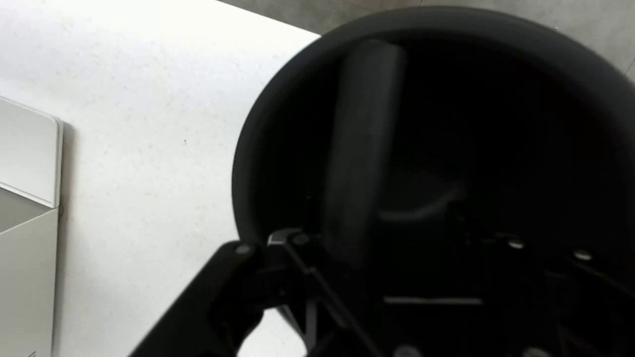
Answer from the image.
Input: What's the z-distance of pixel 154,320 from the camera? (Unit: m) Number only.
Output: 0.440
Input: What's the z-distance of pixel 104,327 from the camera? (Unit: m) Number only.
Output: 0.457
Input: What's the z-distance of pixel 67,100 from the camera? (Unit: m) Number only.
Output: 0.365
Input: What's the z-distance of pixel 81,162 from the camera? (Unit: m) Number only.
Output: 0.386
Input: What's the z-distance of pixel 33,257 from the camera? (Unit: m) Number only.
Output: 0.384
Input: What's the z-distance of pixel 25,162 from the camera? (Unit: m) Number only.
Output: 0.376
